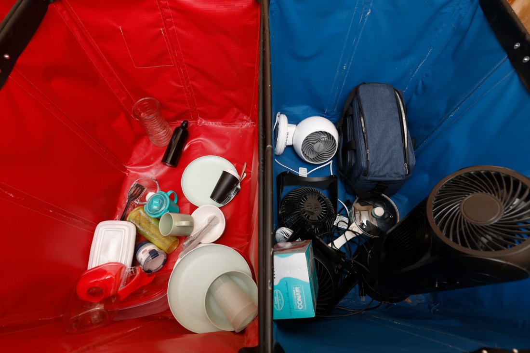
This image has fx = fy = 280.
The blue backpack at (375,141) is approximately 221 millimetres in width.
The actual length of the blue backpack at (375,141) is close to 338 millimetres.
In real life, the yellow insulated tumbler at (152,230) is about 169 millimetres long.
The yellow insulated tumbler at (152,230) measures 64 millimetres across.
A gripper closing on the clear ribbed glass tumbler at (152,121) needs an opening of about 74 millimetres.
